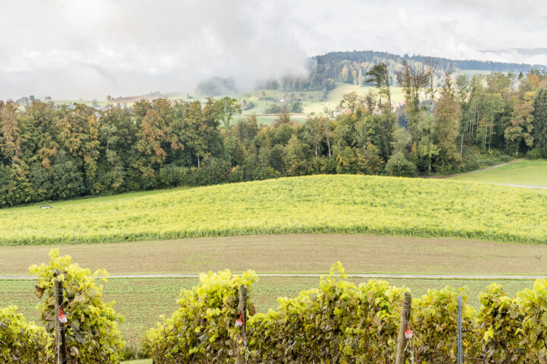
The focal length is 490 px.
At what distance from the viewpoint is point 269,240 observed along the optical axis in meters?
38.5

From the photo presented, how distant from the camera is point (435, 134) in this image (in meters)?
80.5

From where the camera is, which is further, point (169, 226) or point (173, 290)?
point (169, 226)

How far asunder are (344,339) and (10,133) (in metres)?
70.4

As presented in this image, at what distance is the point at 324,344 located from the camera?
10.3m

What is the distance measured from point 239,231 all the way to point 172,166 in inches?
1539

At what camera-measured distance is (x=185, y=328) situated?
11027mm

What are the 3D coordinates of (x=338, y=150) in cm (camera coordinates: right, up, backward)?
(1008, 501, -7981)

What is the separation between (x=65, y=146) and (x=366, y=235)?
49.9 m

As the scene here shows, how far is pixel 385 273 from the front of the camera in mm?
30051

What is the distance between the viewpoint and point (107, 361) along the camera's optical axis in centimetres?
1054

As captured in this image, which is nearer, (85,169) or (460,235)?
(460,235)

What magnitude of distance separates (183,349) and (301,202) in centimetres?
4014

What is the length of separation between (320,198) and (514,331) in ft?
140

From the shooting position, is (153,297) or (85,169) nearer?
(153,297)

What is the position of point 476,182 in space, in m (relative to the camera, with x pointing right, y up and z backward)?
(23.83, -0.10, -61.54)

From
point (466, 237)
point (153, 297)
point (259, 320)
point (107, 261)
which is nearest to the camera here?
point (259, 320)

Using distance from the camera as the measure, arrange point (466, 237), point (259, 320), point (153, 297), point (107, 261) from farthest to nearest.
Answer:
point (466, 237) > point (107, 261) > point (153, 297) > point (259, 320)

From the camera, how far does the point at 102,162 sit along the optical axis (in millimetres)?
73481

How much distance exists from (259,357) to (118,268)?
21721 millimetres

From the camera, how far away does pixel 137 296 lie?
25.0m

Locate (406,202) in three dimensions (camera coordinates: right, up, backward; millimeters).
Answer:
(12956, -2028, -50506)

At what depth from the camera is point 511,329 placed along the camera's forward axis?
1004 cm
